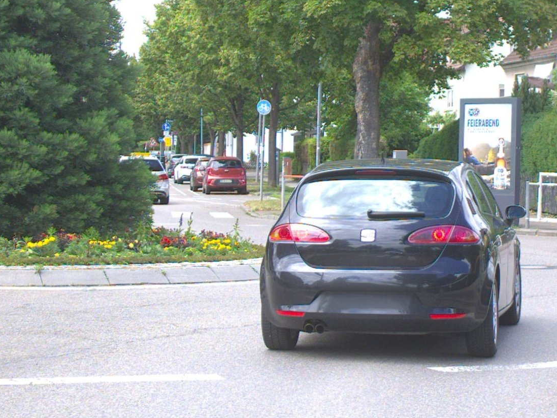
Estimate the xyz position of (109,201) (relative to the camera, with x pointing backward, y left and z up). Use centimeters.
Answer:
(-2288, 222, 10)

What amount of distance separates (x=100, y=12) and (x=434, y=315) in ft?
40.8

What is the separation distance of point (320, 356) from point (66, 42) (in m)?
11.4

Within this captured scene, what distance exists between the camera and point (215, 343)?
1366cm

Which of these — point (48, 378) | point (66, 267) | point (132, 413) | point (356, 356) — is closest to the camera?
point (132, 413)

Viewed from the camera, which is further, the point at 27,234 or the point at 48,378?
the point at 27,234

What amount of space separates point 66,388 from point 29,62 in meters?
11.6

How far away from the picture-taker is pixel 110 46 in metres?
24.5

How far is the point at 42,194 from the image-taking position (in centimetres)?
2270

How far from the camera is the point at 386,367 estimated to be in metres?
12.1

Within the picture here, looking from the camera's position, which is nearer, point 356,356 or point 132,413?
point 132,413

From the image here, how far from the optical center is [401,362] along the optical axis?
1244cm

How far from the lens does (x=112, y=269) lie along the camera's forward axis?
19.8 m

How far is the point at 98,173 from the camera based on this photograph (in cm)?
2286

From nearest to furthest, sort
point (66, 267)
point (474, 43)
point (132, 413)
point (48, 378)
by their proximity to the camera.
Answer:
point (132, 413) < point (48, 378) < point (66, 267) < point (474, 43)

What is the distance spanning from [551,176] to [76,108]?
62.4 ft

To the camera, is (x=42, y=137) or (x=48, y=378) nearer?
(x=48, y=378)

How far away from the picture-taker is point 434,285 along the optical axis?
468 inches

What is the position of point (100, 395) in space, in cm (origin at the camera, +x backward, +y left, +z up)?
(-1075, 109, -114)

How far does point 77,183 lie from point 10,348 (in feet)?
31.8

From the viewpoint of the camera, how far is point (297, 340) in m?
12.7

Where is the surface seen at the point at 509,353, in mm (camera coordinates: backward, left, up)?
(-12729, -1685, -1049)

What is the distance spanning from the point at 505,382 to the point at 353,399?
1.46m
